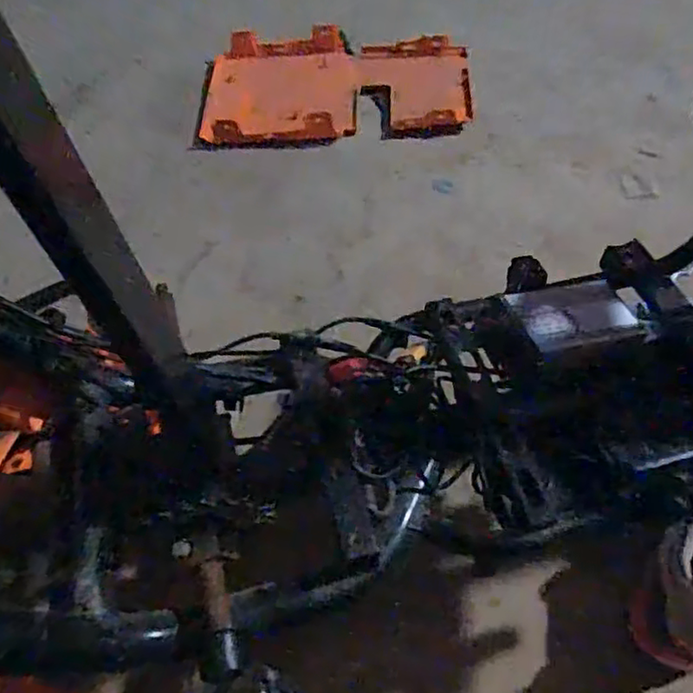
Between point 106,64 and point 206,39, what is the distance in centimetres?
19.6

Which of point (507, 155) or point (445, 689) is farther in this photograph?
point (507, 155)

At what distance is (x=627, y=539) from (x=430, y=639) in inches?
8.23

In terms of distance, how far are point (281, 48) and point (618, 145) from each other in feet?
1.833

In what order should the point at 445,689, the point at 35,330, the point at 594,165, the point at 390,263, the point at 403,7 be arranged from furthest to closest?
the point at 403,7 > the point at 594,165 > the point at 390,263 > the point at 445,689 > the point at 35,330

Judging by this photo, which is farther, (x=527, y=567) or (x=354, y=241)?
(x=354, y=241)

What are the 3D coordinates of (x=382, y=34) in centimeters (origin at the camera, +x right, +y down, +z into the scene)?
(6.5, -56.5, 116.4)

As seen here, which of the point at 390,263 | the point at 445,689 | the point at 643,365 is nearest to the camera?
the point at 643,365

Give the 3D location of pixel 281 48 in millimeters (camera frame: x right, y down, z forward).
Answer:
(-107, -493, 1063)

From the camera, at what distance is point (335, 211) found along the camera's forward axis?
0.917 metres

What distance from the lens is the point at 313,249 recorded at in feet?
2.883

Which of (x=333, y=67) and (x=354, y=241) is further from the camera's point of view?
(x=333, y=67)

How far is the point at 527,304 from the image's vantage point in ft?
1.722

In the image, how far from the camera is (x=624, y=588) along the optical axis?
60.1 cm

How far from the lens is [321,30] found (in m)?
1.092

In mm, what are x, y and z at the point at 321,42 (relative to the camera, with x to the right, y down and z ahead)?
(-41, -507, 1075)

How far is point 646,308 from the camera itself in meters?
0.532

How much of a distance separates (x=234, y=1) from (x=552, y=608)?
3.818 feet

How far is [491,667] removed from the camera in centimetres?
59.4

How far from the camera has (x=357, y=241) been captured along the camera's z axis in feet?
2.902

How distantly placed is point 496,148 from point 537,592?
2.235ft

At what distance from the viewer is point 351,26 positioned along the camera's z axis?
46.73 inches

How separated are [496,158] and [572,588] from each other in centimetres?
65.0
